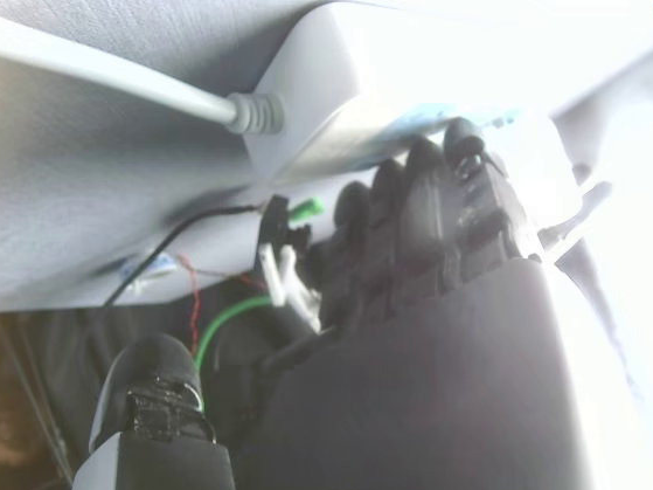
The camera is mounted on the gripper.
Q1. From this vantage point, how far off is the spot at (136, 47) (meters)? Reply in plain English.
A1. The spot at (136, 47) sits 0.105 m from the camera.

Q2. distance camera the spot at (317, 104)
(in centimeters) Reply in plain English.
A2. The spot at (317, 104) appears at a camera distance of 12.0 cm.

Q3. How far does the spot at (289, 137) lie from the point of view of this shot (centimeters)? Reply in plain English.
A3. The spot at (289, 137) has a depth from the camera of 13.3 cm.

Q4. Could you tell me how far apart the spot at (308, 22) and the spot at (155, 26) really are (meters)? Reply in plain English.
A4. Measured in 3D, the distance from the spot at (308, 22) to the spot at (155, 26) is 0.042 m.

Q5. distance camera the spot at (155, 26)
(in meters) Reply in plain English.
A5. The camera is separated from the spot at (155, 26) by 0.100 m.

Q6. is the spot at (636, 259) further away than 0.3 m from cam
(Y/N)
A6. Y

